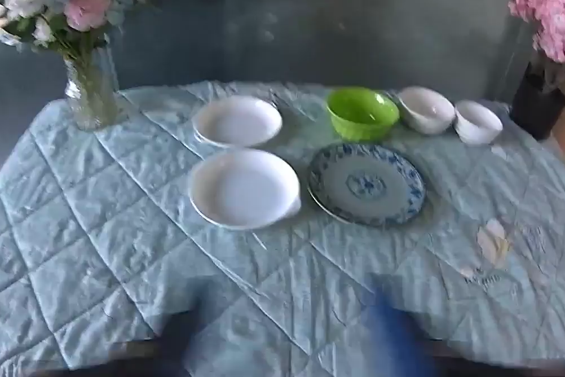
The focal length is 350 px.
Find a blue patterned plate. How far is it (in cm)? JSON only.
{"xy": [362, 183], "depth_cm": 51.1}
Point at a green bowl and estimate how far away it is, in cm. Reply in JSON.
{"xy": [374, 109], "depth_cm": 62.5}
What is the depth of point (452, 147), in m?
0.582
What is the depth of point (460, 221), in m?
0.435
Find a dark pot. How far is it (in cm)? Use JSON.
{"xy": [534, 109], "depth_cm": 60.2}
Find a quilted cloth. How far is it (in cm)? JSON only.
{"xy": [86, 241], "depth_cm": 45.2}
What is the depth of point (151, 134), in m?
0.605
